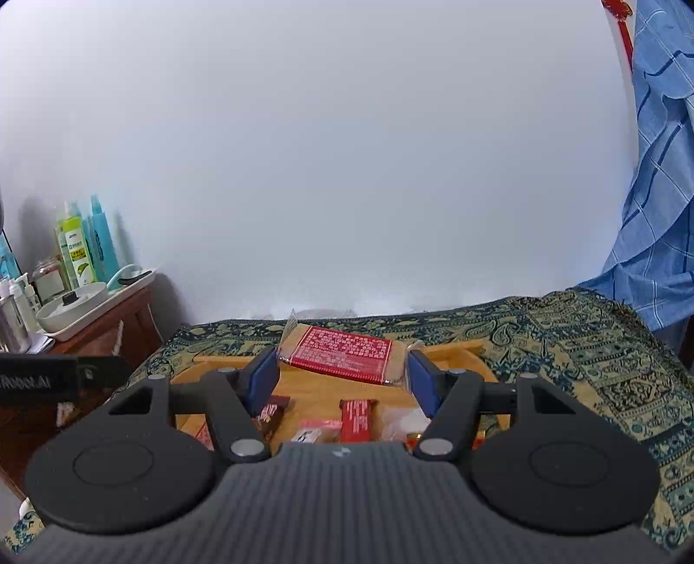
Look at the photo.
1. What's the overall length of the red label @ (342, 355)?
Around 4.3 cm long.
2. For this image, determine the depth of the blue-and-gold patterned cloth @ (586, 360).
I'd estimate 30.5 cm.
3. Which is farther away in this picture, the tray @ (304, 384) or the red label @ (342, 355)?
The tray is farther.
